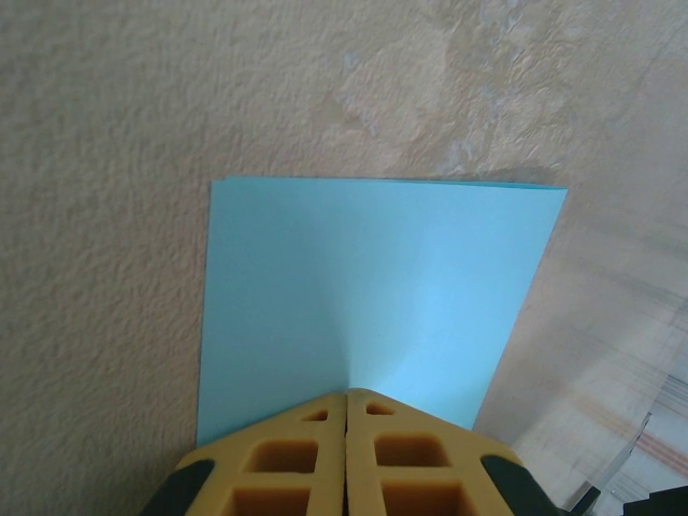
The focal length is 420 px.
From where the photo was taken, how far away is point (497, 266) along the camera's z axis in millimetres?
111

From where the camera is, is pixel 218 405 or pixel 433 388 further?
pixel 433 388

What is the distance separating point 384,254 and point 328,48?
0.126 feet

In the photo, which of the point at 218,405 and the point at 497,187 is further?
the point at 497,187

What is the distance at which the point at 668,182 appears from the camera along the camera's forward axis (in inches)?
7.57

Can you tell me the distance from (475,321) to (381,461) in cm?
5.7

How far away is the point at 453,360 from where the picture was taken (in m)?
0.119

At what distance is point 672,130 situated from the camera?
0.544 ft

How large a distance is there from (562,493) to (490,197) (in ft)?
1.321

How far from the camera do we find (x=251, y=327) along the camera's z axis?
0.225 ft

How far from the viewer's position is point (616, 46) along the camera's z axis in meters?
0.110

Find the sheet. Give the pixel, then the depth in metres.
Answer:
[376,280], 0.083 metres

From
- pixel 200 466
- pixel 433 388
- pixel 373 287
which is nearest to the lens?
pixel 200 466

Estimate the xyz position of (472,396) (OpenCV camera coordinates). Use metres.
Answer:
(0.044, 0.047, 0.139)

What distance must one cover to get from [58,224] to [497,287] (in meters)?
0.104

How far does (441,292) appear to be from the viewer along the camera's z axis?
9.9 centimetres

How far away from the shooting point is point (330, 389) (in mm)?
89

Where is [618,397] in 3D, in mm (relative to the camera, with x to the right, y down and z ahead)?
(241, 123, 358)
